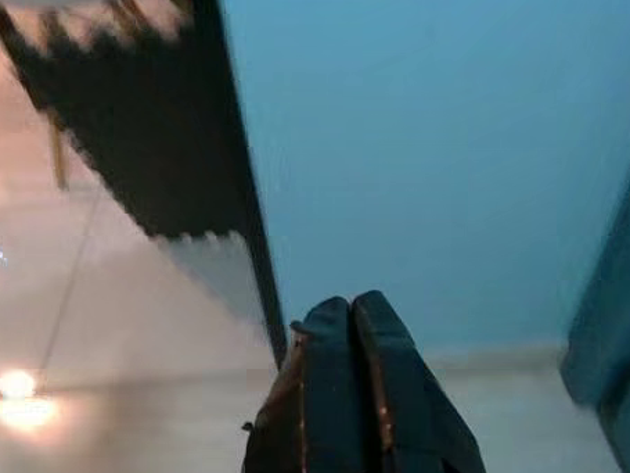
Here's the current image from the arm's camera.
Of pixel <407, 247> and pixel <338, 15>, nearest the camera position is pixel <338, 15>.
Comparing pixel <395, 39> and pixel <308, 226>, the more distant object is pixel <308, 226>.
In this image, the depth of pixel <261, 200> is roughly 0.629 m.
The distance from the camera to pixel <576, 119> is 0.577 m.
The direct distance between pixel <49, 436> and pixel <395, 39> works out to 0.774 m.
